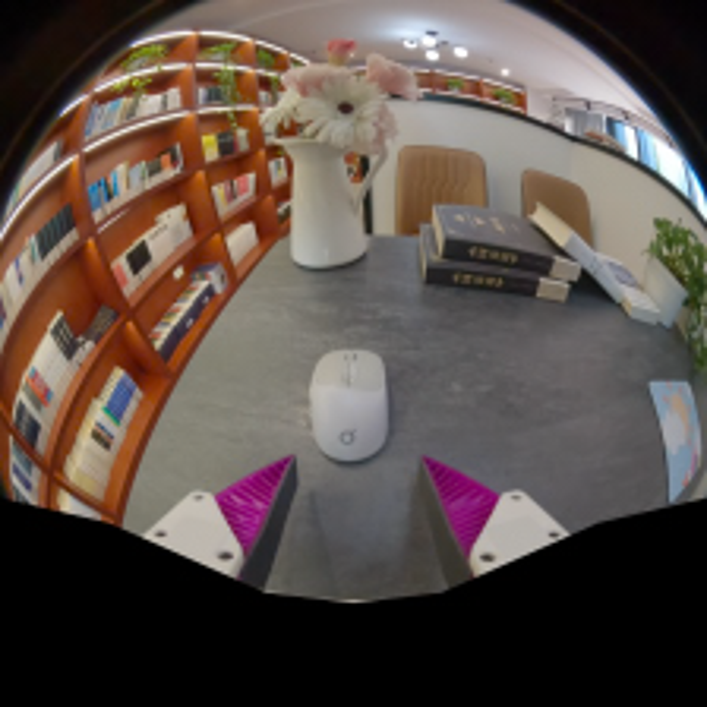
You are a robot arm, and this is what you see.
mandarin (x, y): No mandarin in view
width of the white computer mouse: 6 cm
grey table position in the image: (475,364)
